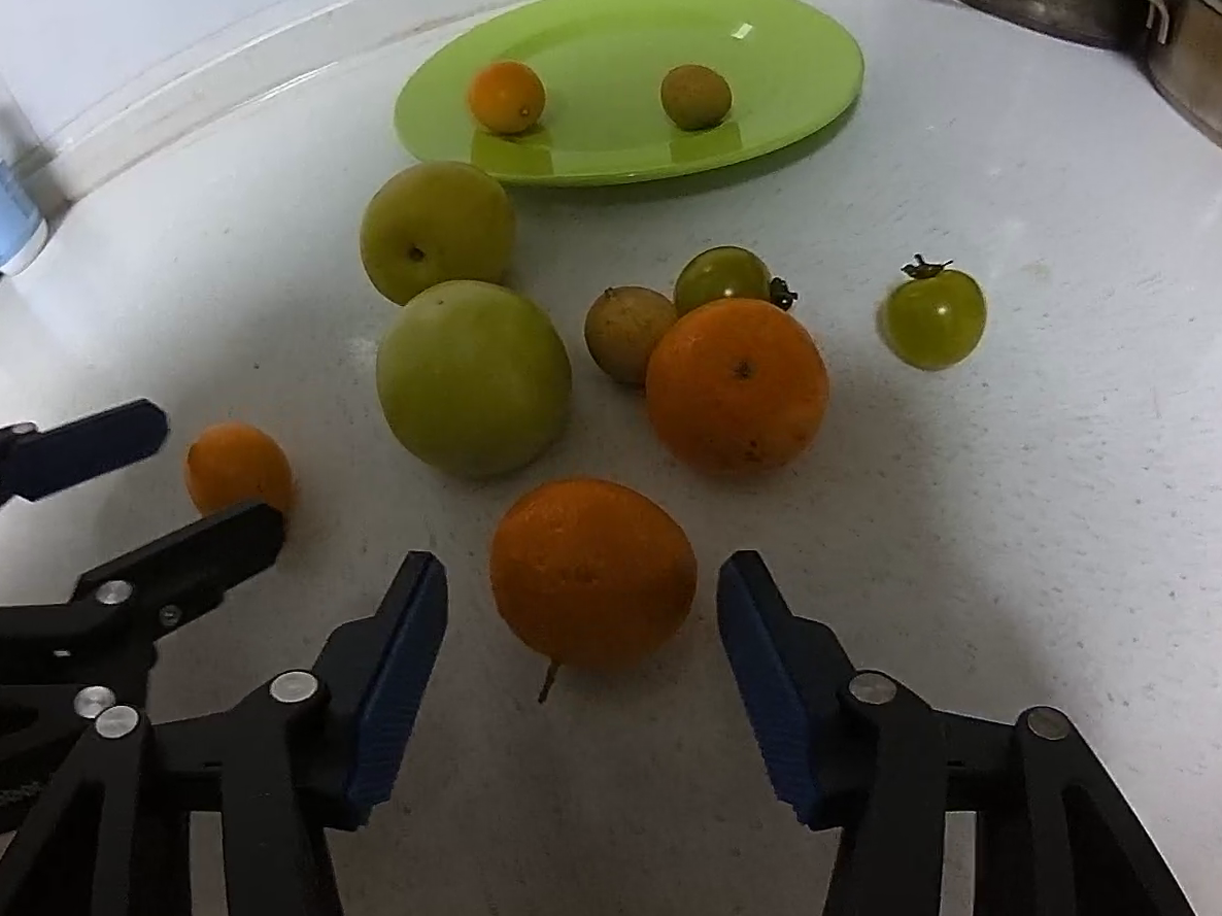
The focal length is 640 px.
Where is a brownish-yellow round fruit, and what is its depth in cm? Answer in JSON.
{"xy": [626, 319], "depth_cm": 16.2}
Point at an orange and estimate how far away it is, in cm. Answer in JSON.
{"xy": [736, 379], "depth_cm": 13.2}
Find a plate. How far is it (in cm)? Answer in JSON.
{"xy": [599, 49], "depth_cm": 30.8}
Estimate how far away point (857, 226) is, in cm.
20.0
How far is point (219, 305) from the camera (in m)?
0.243
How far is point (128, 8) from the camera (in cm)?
31.8
